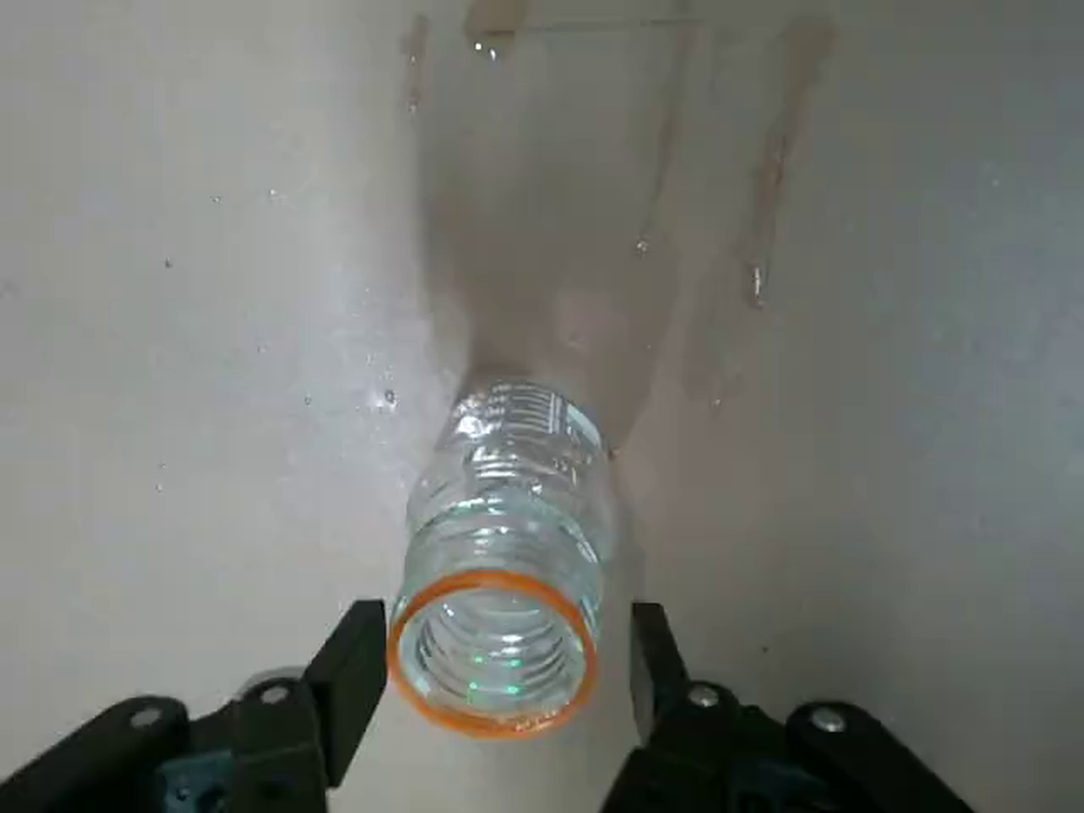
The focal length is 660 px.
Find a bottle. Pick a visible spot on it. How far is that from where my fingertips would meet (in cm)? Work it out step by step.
Where the fingertips would meet: pixel (510, 629), depth ≈ 15.6 cm
Bottle: pixel (510, 508), depth ≈ 14.9 cm
Ahead = object depth - fingertip depth = 14.9 - 15.6 = -0.7 cm
Right of the fingertips ≈ 0.0 cm
Down from the fingertips ≈ -3.0 cm
Total distance = sqrt(ahead^2 + right^2 + down^2) = sqrt((-0.7)^2 + 0.0^2 + (-3.0)^2) = 3.1 cm
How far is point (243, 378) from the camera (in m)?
0.21
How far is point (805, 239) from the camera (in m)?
0.19
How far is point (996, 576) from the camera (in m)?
0.23
